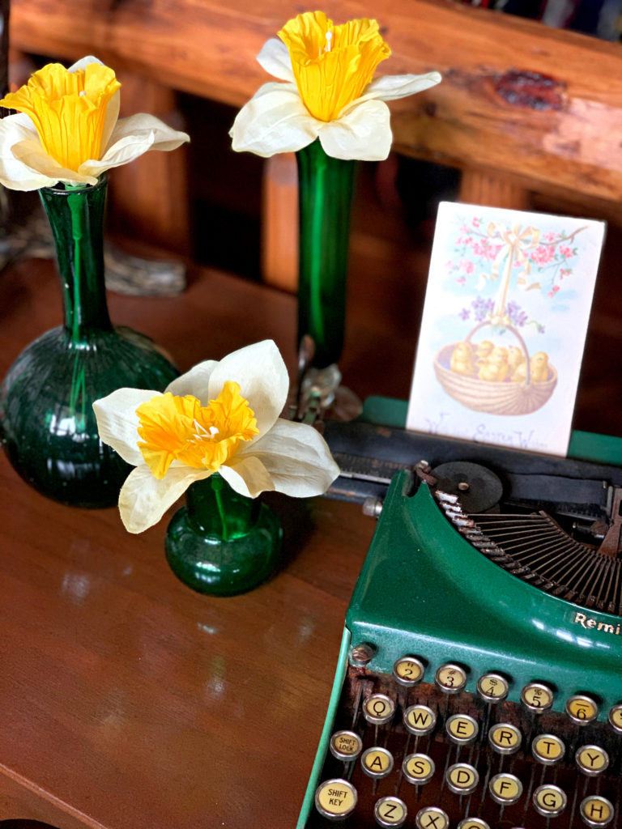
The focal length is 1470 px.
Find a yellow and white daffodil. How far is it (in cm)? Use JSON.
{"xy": [212, 436], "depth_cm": 74.8}
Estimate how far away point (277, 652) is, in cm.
82.1
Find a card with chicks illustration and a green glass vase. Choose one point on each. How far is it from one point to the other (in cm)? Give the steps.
Card with chicks illustration: at (504, 325), depth ≈ 83.3 cm
Green glass vase: at (322, 248), depth ≈ 91.7 cm
Difference in the image plane ≈ 11.5 cm
Depth difference = 91.7 − 83.3 = 8.4 cm
Straight-line distance = √(difference in the image plane² + depth difference²) = √(11.5² + 8.4²) = 14.2 cm
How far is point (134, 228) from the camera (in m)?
1.209
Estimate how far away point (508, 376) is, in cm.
84.0
